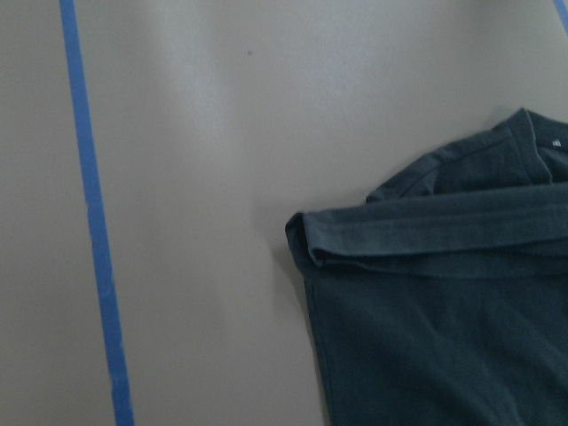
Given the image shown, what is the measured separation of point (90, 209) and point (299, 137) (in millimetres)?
145

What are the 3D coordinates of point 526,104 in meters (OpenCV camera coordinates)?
(0.189, -0.087, 0.321)

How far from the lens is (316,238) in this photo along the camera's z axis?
25.6cm

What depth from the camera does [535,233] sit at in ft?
0.916

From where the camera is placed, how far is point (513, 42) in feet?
1.098

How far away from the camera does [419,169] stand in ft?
0.954

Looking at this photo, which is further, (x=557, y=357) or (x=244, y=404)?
(x=557, y=357)

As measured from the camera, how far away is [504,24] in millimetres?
338

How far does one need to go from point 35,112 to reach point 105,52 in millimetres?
62

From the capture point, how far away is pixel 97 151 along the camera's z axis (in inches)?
10.56

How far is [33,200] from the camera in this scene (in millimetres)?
256

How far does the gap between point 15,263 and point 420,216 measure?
25.4cm

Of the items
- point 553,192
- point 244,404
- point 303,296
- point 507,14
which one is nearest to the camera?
point 244,404

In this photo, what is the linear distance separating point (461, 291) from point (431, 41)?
195 millimetres

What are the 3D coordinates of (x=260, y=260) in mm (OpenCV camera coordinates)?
(-15, 29, 265)

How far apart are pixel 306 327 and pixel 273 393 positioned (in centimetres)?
4.3

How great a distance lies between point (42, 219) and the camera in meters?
0.254

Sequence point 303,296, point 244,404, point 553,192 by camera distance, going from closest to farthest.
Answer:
point 244,404 < point 303,296 < point 553,192

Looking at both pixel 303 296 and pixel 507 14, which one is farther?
pixel 507 14

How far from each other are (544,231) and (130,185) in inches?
10.96

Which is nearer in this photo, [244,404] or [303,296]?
[244,404]

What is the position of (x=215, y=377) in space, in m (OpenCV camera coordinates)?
(-0.041, 0.096, 0.244)

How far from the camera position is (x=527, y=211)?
28.3 cm
